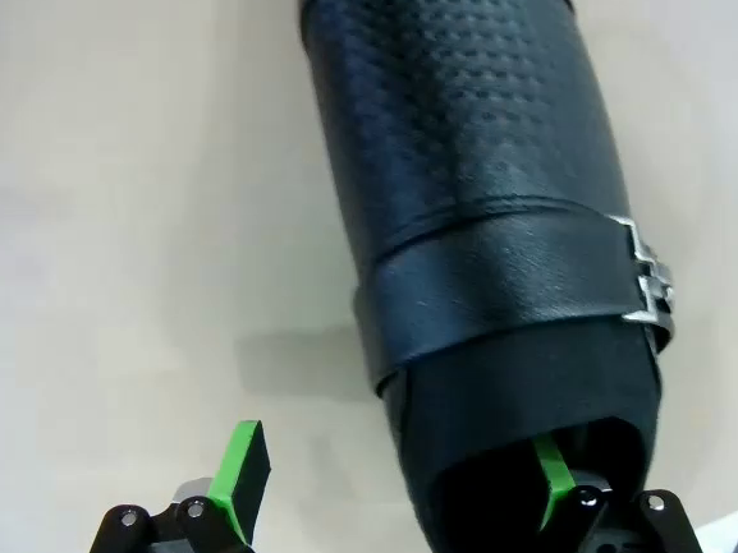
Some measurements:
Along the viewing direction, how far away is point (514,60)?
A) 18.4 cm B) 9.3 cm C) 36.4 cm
B) 9.3 cm
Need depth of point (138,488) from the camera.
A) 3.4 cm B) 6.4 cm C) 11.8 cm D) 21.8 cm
D) 21.8 cm
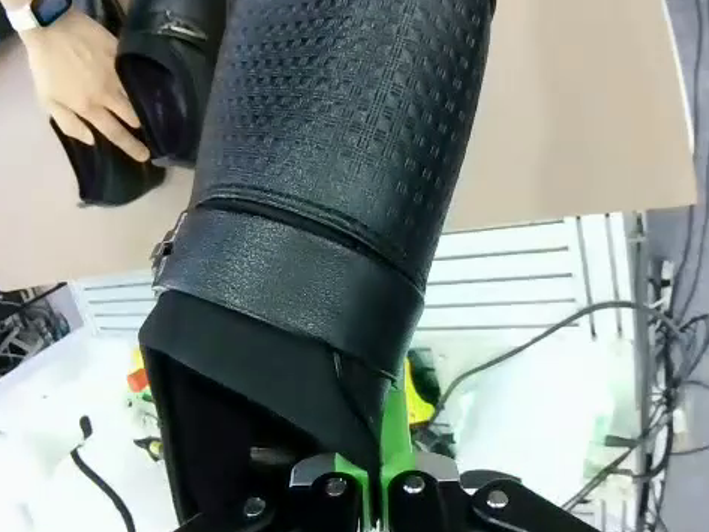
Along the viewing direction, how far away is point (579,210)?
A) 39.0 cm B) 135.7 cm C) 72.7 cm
A) 39.0 cm
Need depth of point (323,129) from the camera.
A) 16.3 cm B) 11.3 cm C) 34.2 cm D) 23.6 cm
B) 11.3 cm
